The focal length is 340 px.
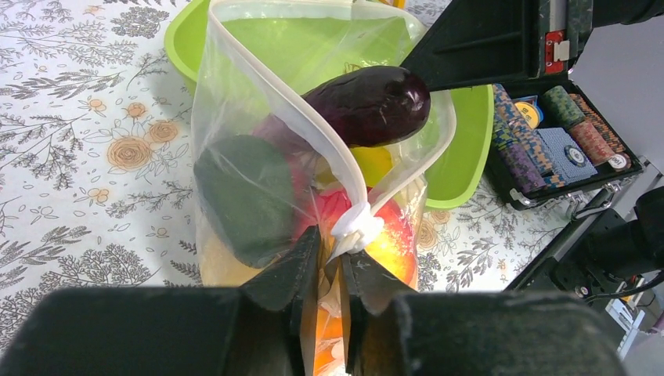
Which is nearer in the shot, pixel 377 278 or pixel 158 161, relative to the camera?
pixel 377 278

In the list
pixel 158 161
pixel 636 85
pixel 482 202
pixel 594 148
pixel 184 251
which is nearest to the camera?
pixel 184 251

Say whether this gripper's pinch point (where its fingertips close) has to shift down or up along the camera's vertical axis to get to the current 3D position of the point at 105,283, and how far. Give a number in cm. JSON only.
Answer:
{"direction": "down", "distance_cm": 5.7}

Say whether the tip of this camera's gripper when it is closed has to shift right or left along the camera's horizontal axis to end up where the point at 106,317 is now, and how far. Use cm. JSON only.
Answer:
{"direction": "left", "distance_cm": 2.0}

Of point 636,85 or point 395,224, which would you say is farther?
point 636,85

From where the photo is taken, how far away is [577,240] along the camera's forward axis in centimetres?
45.4

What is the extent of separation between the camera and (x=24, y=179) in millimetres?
295

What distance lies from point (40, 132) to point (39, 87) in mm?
58

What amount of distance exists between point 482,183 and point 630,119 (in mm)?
404

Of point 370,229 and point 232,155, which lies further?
point 232,155

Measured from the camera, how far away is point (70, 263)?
27.5 centimetres

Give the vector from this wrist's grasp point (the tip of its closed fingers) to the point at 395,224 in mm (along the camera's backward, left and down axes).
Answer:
(-17, -33, -3)

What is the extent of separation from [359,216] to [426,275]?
11.26 inches

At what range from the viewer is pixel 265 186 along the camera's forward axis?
0.164m

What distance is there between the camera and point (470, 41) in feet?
0.627

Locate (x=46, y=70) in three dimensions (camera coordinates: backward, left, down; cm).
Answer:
(-35.1, 30.3, -12.8)

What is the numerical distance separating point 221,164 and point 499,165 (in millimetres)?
399

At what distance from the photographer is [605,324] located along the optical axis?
0.405m

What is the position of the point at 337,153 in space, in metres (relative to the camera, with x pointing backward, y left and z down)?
(-0.128, -0.002, -0.015)

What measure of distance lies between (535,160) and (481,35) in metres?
0.340

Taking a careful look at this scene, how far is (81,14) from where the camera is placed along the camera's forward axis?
39.9cm

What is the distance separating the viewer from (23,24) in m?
0.369

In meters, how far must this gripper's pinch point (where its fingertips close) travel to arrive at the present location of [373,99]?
0.072

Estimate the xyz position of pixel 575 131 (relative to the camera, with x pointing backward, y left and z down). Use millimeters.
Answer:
(-541, -393, -97)

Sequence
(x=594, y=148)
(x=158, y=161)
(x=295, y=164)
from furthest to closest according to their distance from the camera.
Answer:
(x=594, y=148) > (x=158, y=161) > (x=295, y=164)

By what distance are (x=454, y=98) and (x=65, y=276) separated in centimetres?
45.6

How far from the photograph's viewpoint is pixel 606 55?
60.9cm
